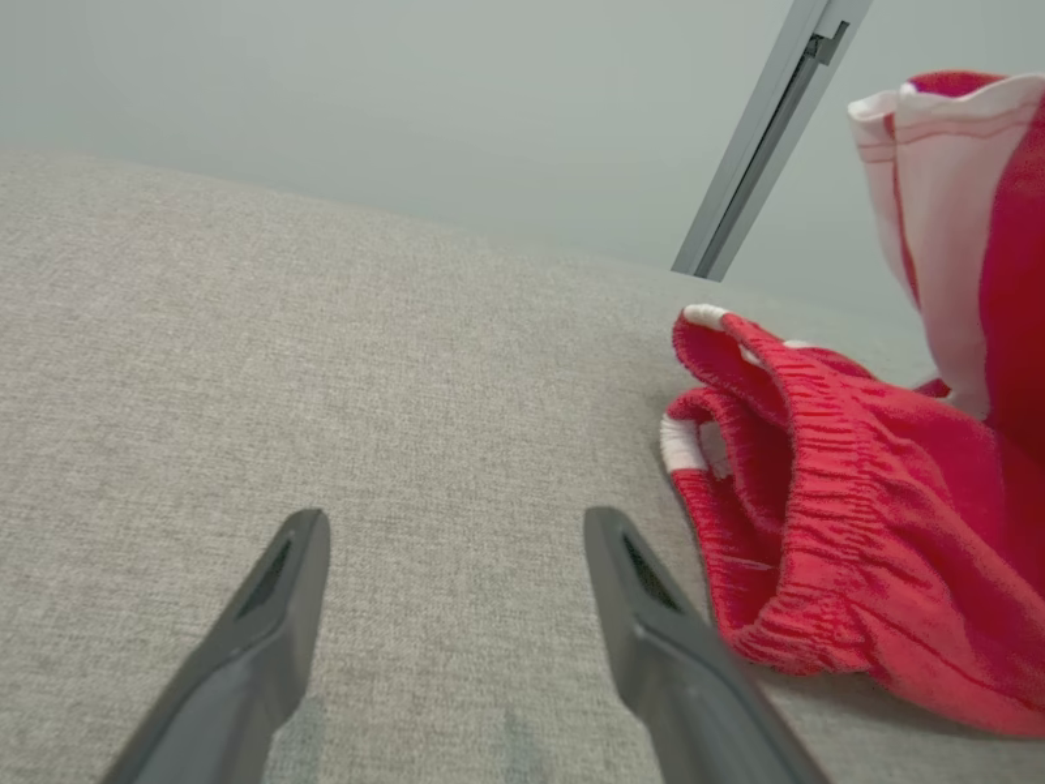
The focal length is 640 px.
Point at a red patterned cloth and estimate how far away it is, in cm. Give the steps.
Location: (1009, 539)
Edges: (984, 76), (984, 728)
Size in pixels = 728 - 76 = 652 px
Real size ≈ 16.9 cm
Distance = focal length · real size / size in pixels = 640 · 16.9 / 652 = 16.6 cm
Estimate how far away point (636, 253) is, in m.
0.673
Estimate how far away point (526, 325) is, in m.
0.279
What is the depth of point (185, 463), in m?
0.179
